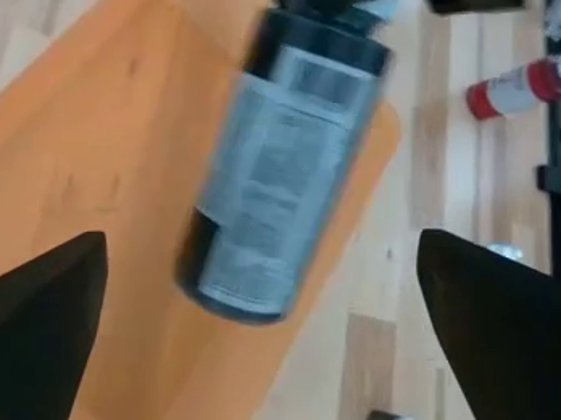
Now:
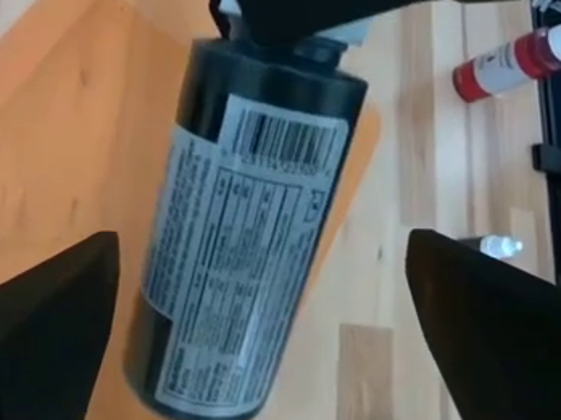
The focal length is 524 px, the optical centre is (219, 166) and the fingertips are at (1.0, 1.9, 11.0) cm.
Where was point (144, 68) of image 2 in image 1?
[186, 63]
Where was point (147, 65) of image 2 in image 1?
[189, 61]
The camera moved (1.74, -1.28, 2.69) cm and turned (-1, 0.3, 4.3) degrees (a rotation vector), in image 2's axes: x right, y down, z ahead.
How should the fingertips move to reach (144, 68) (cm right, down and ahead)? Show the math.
Same point in image 1: (186, 63)
Lens distortion: small
Without the rotation = (186, 63) rotated by (1, -0.3, -4.3) degrees = (175, 56)
Shift in x = 175 - 144 = 31 px
Pixels from centre = 175 - 219 = -44 px
Depth = (focal length * move right - pixels from centre * move ahead) / shift = (524 * 1.74 - (-44) * 2.69) / 31 = (911.76 - (-118.36)) / 31 = 1030.12 / 31 = 33.2 cm
Right of the camera = (x - centre x) * depth / focal length = (144 - 219) * 33.2 / 524 = -4.8 cm
Down from the camera = (y - centre y) * depth / focal length = (68 - 166) * 33.2 / 524 = -6.2 cm
From the fingertips = (right, down, depth) - fingertips = (-4.8, -6.2, 33.2) - (1.0, 1.9, 11.0) = (-5.8, -8.1, 22.2) cm
Between the fingers? no
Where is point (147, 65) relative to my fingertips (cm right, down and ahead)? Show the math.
Same point in image 1: (189, 61)
Lens distortion: small
Without the rotation = (189, 61) rotated by (1, -0.3, -4.3) degrees = (178, 54)
Shift in x = 178 - 147 = 31 px
Pixels from centre = 178 - 219 = -41 px
Depth = (focal length * move right - pixels from centre * move ahead) / shift = (524 * 1.74 - (-41) * 2.69) / 31 = (911.76 - (-110.29)) / 31 = 1022.05 / 31 = 33.0 cm
Right of the camera = (x - centre x) * depth / focal length = (147 - 219) * 33.0 / 524 = -4.5 cm
Down from the camera = (y - centre y) * depth / focal length = (65 - 166) * 33.0 / 524 = -6.4 cm
From the fingertips = (right, down, depth) - fingertips = (-4.5, -6.4, 33.0) - (1.0, 1.9, 11.0) = (-5.5, -8.3, 22.0) cm
Between the fingers? no
